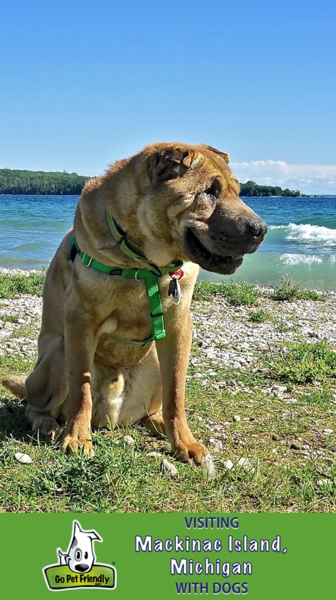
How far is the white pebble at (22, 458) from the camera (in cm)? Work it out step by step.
Edge pixels: (14, 456), (32, 460)
Actual size ≈ 10.6 cm
Size in the image = √((32 - 14)² + (460 - 456)²) = 18 px
Focal length ≈ 570 px
Depth = focal length × actual size / size in the image = 570 × 10.6 / 18 = 335.7 cm
